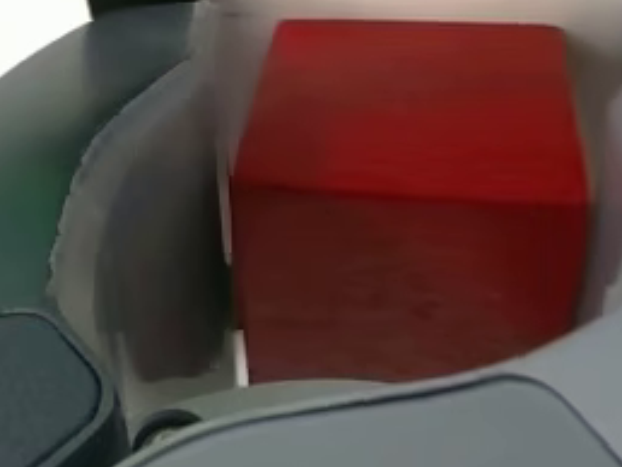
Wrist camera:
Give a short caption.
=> Red cube near a grey gripper
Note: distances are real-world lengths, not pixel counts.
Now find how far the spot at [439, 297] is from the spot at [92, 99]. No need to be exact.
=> It's about 0.05 m.
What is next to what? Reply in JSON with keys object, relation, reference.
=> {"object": "red cube", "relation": "next to", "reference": "grey gripper parts"}
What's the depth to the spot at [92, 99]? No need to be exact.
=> Roughly 0.10 m.
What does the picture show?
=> A blurry close-up of a red cube on a pale surface, with grey gripper parts along the edge of the view.
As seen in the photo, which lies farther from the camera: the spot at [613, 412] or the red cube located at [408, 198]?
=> The red cube located at [408, 198] is the farther one.
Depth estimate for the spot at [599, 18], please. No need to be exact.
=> Estimated at 0.13 m.
